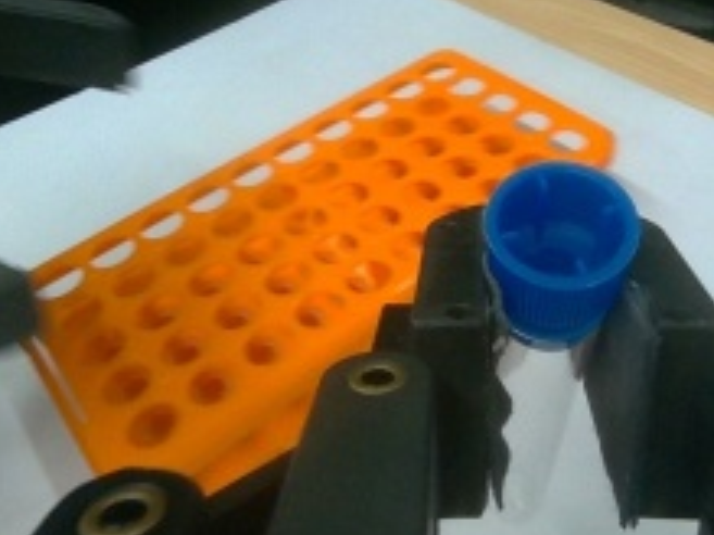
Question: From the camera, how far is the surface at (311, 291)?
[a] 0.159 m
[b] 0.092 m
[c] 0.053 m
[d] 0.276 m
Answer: [d] 0.276 m

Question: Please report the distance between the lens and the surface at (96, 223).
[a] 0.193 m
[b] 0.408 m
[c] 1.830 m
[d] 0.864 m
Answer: [b] 0.408 m

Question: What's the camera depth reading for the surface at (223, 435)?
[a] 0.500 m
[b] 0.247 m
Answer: [b] 0.247 m

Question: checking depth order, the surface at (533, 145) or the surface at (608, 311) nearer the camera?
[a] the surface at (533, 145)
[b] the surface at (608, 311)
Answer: [b] the surface at (608, 311)

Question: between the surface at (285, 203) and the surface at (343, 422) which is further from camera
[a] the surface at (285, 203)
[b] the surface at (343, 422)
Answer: [a] the surface at (285, 203)

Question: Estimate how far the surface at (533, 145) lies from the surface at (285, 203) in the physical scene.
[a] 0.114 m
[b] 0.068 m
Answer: [a] 0.114 m

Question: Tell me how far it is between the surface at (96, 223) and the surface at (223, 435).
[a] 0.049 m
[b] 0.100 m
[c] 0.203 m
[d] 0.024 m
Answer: [c] 0.203 m

